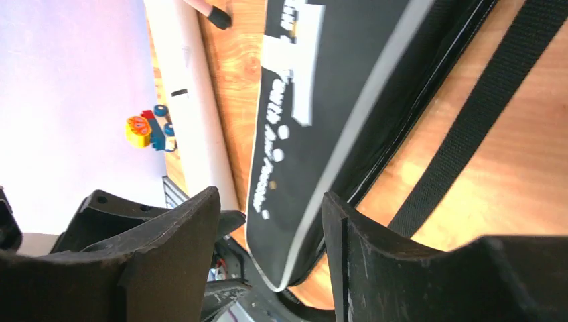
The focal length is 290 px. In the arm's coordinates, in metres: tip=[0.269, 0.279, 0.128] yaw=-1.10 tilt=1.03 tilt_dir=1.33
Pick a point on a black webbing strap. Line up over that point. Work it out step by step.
Black webbing strap: pixel (539, 20)
Going straight down, the gripper lands at: (389, 157)
Error right in the picture ≈ 0.070 m
Error up in the picture ≈ 0.082 m
Picture right, in the arm's axes = (cos(yaw), sin(yaw)) = (cos(-1.10), sin(-1.10)) = (0.454, -0.891)
Picture up, in the arm's axes = (-sin(yaw), cos(yaw)) = (0.891, 0.454)
Move = error right * picture right + error up * picture up = 0.070 * (0.454, -0.891) + 0.082 * (0.891, 0.454) = (0.105, -0.025) m
New position = tip + move = (0.269, 0.279) + (0.105, -0.025) = (0.374, 0.254) m
Distance to move = sqrt(0.105^2 + (-0.025)^2) = 0.108 m
Lined up before moving (within 0.02 m)? 0.108 >= 0.02, so no
